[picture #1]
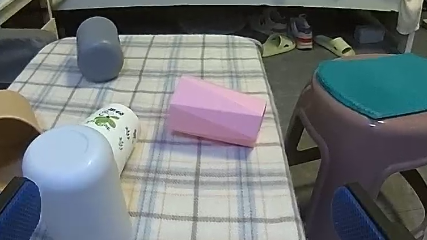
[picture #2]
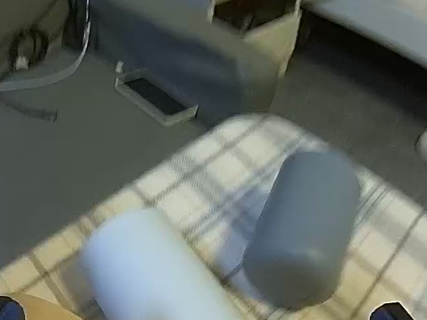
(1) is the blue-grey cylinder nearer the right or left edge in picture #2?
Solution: Right.
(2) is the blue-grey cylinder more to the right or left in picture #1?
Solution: Left.
